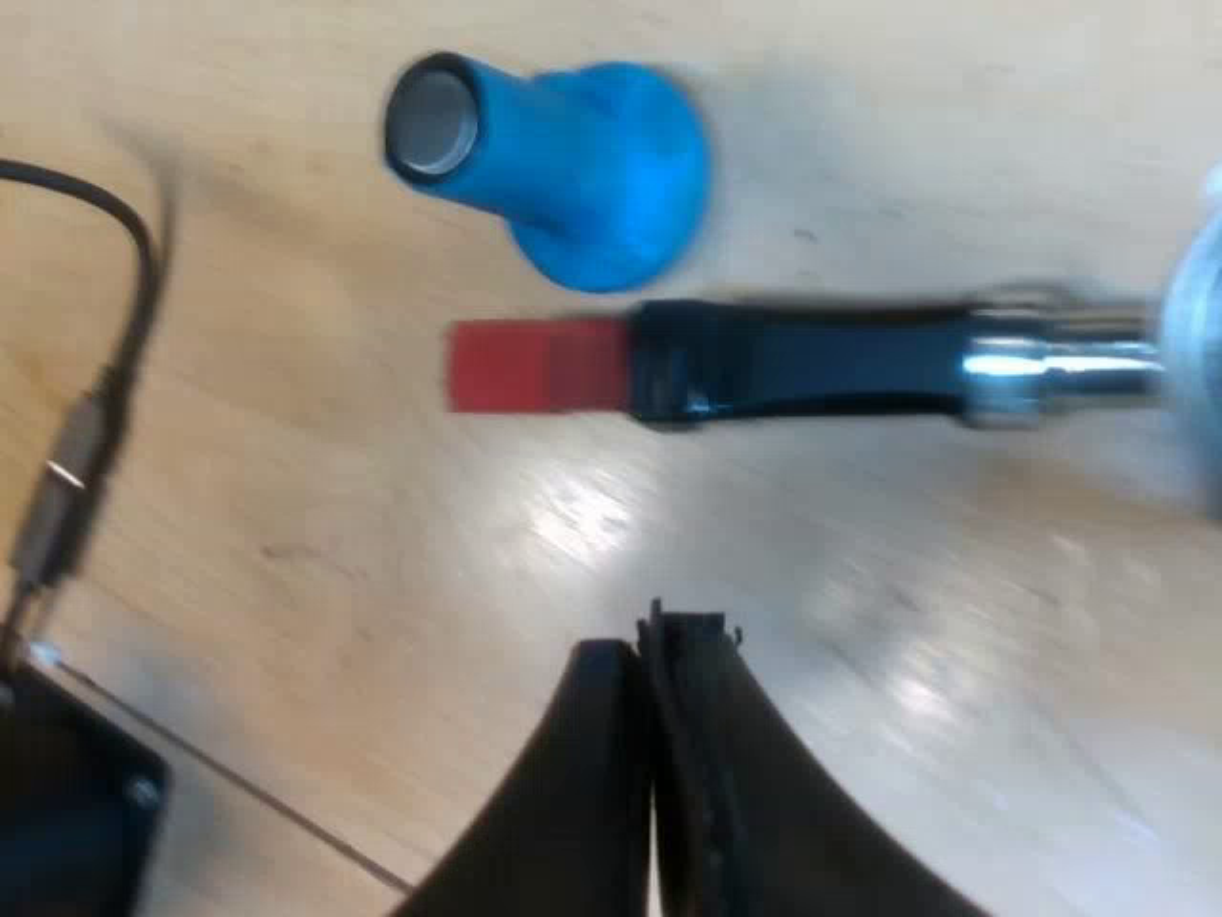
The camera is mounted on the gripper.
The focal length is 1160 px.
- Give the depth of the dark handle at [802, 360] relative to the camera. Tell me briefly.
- About 0.237m from the camera.
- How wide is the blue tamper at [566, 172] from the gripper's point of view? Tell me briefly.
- 0.043m
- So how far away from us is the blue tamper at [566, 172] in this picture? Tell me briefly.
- Looks like 0.243m.
